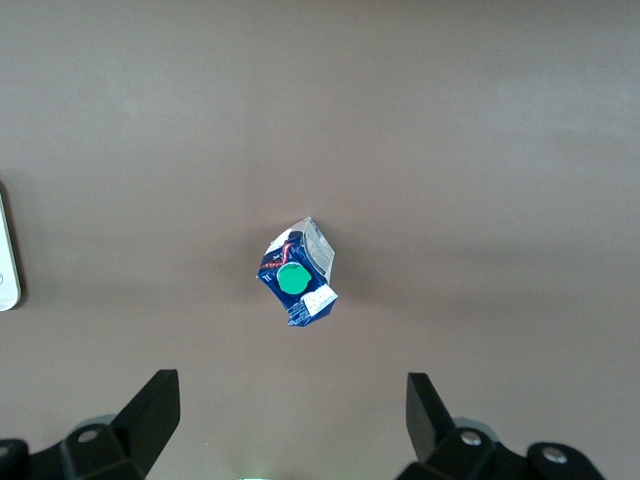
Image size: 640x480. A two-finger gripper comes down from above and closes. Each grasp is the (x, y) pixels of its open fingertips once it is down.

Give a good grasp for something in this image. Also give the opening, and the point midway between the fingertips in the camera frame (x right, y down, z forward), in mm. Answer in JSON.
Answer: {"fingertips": [[283, 314], [333, 274]], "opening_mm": 73, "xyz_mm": [-16, 59, 428]}

